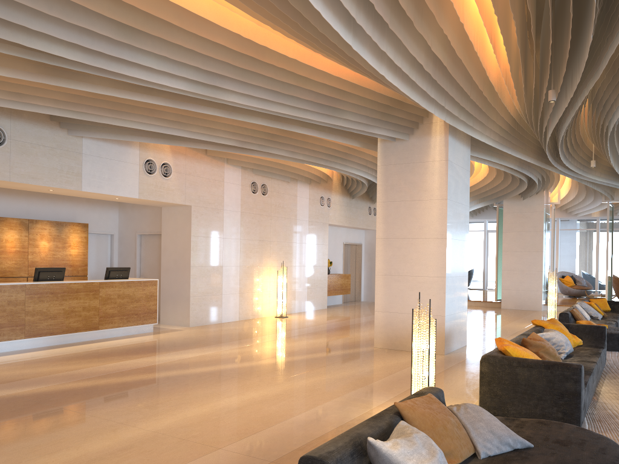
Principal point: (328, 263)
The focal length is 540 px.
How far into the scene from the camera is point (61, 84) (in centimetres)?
638

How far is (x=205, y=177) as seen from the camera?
11.8 metres

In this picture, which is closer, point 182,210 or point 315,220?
point 182,210

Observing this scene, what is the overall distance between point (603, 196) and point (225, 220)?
11.6 m

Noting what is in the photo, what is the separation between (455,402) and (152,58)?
4996mm

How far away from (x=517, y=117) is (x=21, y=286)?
8.51 m

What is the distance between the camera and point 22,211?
35.8ft

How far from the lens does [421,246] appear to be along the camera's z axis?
8795 millimetres

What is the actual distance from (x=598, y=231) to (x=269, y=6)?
70.6 ft

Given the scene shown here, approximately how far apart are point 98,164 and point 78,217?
3.05 metres

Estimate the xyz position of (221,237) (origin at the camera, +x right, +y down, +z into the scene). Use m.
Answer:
(-2.44, -0.59, 12.26)

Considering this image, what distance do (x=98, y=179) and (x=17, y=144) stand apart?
1477 millimetres

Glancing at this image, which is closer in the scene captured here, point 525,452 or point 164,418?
point 525,452

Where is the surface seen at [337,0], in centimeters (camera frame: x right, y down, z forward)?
(8, -230, 470)

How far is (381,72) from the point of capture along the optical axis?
5.76 m

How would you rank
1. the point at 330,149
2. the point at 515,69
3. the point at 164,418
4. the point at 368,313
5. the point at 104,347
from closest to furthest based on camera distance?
the point at 164,418 → the point at 515,69 → the point at 104,347 → the point at 330,149 → the point at 368,313

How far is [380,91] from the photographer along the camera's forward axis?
773 centimetres

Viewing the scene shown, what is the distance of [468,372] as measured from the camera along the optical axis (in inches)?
287

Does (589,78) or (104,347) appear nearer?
(589,78)

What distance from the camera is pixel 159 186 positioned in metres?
10.7

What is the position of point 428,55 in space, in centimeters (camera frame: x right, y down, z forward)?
(115, -238, 613)

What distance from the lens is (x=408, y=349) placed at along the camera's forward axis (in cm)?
889

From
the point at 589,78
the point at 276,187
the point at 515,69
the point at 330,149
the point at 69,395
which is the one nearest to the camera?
the point at 69,395
